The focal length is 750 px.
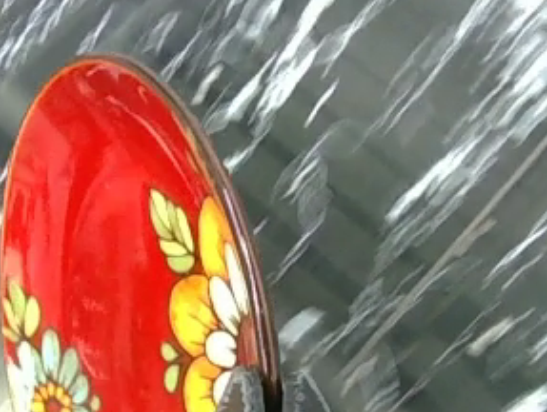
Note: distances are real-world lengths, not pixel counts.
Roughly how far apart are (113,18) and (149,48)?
2.7cm

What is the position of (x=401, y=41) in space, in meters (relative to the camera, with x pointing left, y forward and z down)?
(-0.066, 0.395, -0.084)

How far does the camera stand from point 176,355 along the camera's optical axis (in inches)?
7.07

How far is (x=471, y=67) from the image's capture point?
388 mm

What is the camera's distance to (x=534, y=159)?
0.368m

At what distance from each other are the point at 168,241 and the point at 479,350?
204mm

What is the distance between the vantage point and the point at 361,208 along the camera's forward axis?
36.1cm

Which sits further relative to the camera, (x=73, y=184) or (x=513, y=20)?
(x=513, y=20)

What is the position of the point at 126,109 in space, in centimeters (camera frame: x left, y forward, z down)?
(3.4, 17.9, -2.2)

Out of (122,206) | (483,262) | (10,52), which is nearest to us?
(122,206)

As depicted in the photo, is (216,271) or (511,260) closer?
(216,271)

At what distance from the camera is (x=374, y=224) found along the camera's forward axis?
1.175 ft

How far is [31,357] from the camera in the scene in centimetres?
22.0

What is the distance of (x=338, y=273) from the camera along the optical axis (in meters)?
0.350

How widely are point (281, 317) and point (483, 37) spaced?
18.1 centimetres

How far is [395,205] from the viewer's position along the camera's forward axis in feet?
1.186

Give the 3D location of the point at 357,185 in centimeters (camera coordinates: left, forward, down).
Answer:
(-4.1, 36.6, -0.9)

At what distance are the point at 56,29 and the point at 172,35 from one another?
6.1 cm

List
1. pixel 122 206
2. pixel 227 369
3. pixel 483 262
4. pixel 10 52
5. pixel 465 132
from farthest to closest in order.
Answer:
pixel 10 52
pixel 465 132
pixel 483 262
pixel 122 206
pixel 227 369

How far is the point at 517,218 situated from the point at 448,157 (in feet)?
0.146

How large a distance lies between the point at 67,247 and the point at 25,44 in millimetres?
226

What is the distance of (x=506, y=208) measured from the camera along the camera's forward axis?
1.178ft

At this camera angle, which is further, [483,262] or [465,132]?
[465,132]
